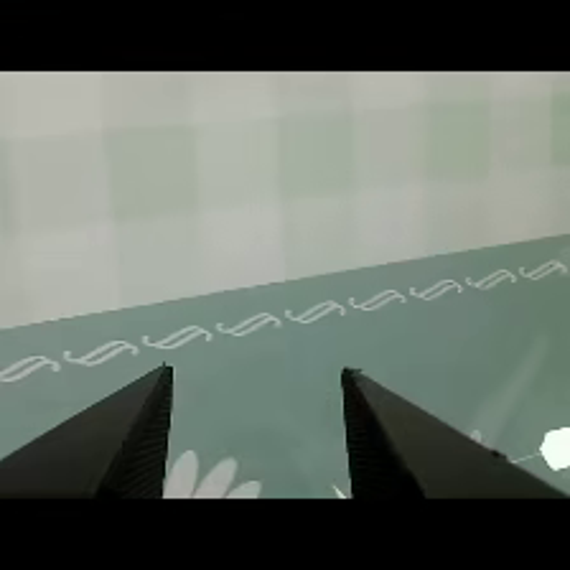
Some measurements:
Q1. What is the Euclidean distance between pixel 24,197 and pixel 240,349?
a) 11.7 centimeters
b) 7.4 centimeters
A1. a

Q2. how far away is pixel 179,347 from the camera in this shot
a) 86.9 centimeters
b) 49.6 centimeters
c) 152.2 centimeters
d) 28.3 centimeters
A2. d

Q3. distance from camera to pixel 240,349?
a) 29.3 centimeters
b) 13.6 centimeters
A3. a

